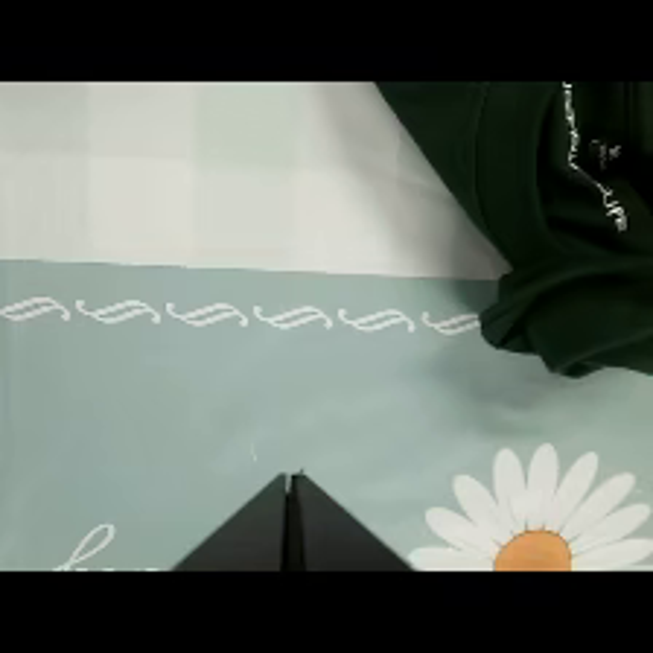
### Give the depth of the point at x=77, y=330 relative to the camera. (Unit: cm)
That's 28.5cm.

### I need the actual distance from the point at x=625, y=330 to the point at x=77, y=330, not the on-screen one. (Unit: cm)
About 22.0cm, straight-line.

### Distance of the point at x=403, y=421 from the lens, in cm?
30.9cm.

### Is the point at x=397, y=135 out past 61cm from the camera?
No.

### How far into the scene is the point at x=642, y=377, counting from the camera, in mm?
Approximately 318mm.

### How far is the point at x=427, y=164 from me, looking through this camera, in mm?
287mm.

